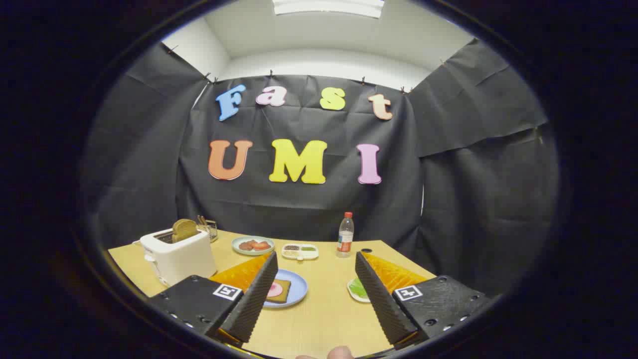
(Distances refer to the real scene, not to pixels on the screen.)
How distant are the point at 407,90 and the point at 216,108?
1.72 metres

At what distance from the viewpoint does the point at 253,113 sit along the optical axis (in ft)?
3.28

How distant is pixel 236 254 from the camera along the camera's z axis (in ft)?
1.77

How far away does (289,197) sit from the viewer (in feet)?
3.23

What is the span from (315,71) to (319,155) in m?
0.94

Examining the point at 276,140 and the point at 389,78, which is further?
the point at 389,78

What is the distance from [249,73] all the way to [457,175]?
1926 millimetres

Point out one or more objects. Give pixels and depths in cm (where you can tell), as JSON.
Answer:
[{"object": "leafy greens", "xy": [358, 288], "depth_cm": 34.5}, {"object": "toaster", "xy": [178, 255]}, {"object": "table", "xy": [324, 309]}, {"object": "bottle", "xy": [345, 235], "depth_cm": 62.7}, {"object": "brown bread slice", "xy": [184, 229]}]

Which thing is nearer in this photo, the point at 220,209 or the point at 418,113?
the point at 220,209

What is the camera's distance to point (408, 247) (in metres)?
0.99

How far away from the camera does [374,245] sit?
771 millimetres

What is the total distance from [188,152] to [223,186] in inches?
17.62

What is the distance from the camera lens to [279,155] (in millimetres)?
1009

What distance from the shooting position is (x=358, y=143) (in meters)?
1.07

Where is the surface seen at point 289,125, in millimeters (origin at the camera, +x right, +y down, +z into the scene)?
(-237, -447, 1029)

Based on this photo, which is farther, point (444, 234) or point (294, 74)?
point (294, 74)

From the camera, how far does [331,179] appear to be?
40.77 inches

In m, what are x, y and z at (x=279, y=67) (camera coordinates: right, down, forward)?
(-0.416, -1.235, 1.072)
